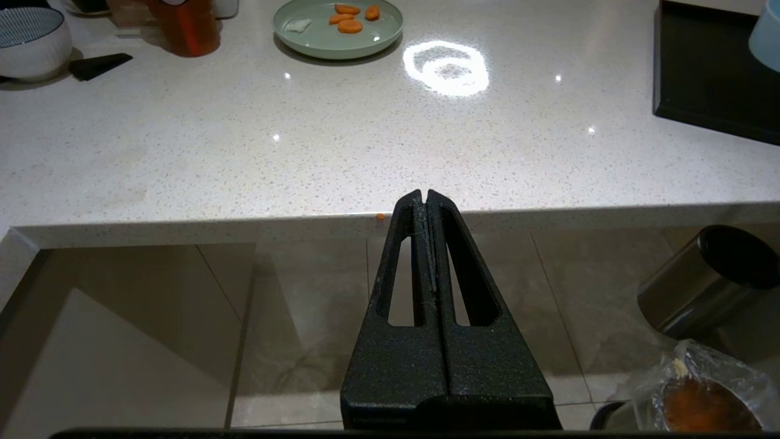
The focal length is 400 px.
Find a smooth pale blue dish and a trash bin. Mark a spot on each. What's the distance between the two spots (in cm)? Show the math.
Smooth pale blue dish: pixel (323, 43), depth ≈ 58.7 cm
Trash bin: pixel (721, 270), depth ≈ 101.5 cm
Offset across the image ≈ 102.6 cm
Depth offset = 101.5 - 58.7 = 42.8 cm
Total distance = sqrt(offset across the image^2 + depth offset^2) = sqrt(102.6^2 + 42.8^2) = 111.2 cm
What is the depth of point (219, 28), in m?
0.618
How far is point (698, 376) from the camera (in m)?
0.838
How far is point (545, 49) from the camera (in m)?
0.608
